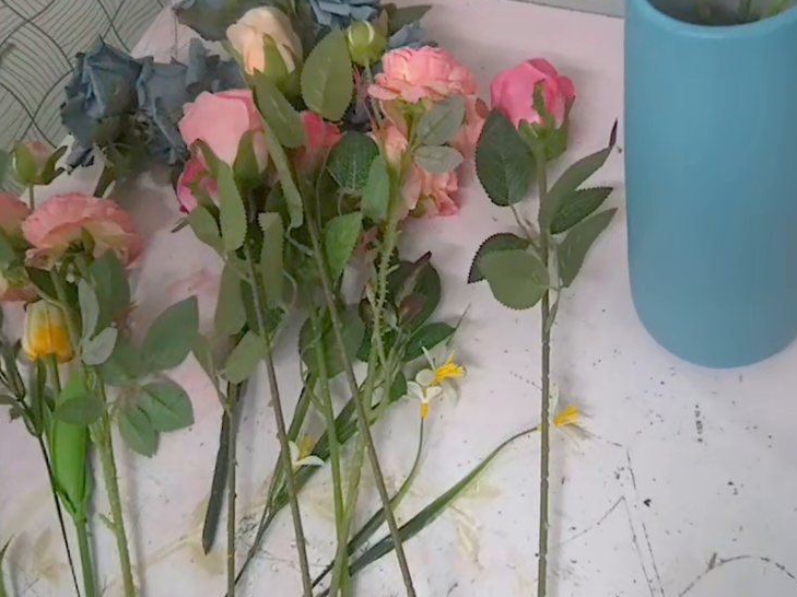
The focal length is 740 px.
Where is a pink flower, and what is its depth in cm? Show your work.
Location: (530, 75)
Endpoints: (491, 90), (575, 93)
Size in the image = sqrt((575 - 491)**2 + (93 - 90)**2) = 84 px
Actual size ~ 5.4 cm
Distance = focal length * actual size / size in the image = 740 * 5.4 / 84 = 47.6 cm
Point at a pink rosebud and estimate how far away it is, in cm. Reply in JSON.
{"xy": [78, 217], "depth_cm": 51.0}
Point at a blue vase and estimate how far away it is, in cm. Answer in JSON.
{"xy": [734, 89], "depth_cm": 24.2}
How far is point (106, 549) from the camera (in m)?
0.451
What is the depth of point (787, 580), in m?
0.350
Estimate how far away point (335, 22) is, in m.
0.496
